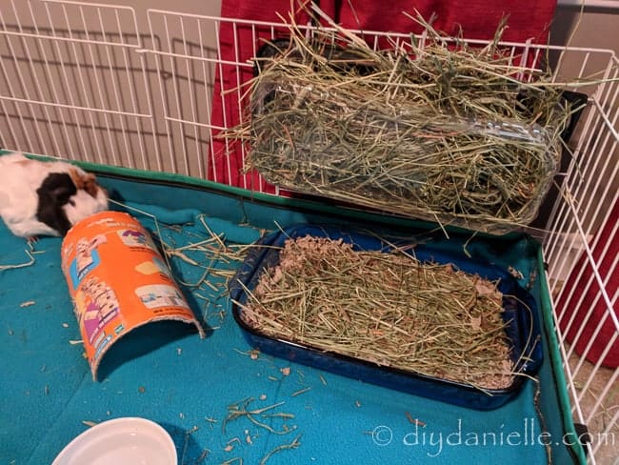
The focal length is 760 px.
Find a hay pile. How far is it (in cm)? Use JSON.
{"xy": [408, 126], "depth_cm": 79.5}
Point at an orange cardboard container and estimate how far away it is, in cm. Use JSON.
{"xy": [118, 282], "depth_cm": 89.9}
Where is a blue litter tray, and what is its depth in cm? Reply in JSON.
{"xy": [381, 374], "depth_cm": 86.5}
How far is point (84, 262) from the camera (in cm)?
94.0
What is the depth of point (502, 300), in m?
0.95
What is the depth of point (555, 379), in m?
0.83
